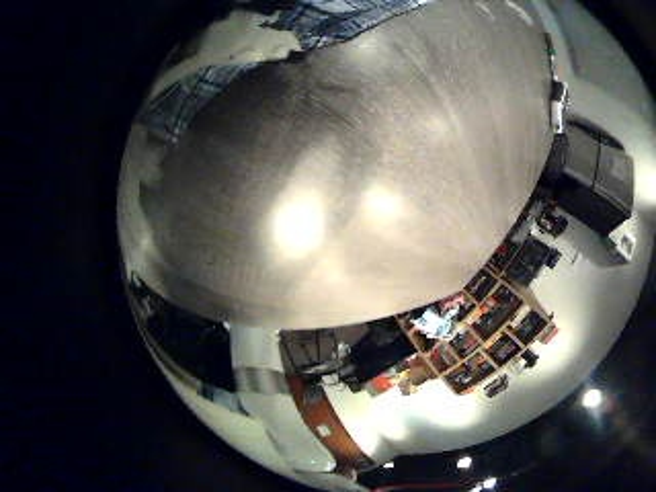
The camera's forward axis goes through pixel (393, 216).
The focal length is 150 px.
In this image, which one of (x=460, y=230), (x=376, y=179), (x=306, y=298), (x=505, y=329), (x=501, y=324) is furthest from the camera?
(x=501, y=324)

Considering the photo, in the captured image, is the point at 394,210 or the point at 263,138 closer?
the point at 263,138

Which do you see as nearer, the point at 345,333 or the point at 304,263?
the point at 304,263

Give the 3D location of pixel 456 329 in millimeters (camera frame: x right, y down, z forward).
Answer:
(571, 1026, 1146)

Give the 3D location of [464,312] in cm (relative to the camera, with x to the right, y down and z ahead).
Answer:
(95.6, 129.8, 175.5)

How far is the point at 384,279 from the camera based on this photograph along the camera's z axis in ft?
0.649

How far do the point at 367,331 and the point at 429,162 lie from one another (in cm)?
276.8

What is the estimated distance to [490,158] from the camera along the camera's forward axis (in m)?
0.194

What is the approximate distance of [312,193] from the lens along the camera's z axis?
101 millimetres

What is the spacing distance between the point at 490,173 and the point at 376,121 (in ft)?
0.659

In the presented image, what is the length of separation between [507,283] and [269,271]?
198.0cm

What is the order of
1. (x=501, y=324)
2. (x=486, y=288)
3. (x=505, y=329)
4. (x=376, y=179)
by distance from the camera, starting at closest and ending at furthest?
(x=376, y=179)
(x=505, y=329)
(x=501, y=324)
(x=486, y=288)

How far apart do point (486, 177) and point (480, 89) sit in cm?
12.8

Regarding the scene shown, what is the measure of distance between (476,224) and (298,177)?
0.286 meters

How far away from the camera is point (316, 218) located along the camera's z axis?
0.111 metres

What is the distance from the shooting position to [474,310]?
58.97 inches

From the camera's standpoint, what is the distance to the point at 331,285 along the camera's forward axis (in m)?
0.153

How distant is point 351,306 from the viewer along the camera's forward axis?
19.2 cm

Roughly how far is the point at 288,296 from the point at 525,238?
212.3 centimetres

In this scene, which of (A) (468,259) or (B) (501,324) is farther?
(B) (501,324)

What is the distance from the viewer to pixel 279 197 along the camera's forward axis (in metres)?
0.089

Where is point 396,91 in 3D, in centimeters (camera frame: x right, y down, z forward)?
(0.2, -9.1, 9.3)

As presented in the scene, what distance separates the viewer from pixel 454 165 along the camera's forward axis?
0.160m
